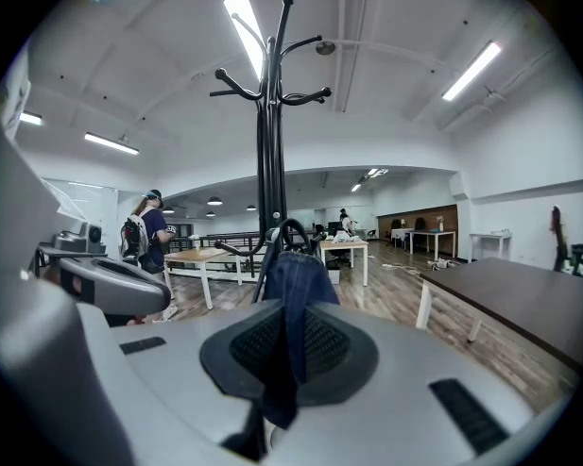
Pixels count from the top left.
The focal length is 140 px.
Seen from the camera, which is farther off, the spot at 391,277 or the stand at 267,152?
the spot at 391,277
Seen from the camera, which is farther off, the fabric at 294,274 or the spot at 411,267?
the spot at 411,267
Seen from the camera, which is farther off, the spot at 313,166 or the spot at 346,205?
the spot at 346,205
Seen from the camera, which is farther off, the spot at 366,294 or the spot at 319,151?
the spot at 319,151
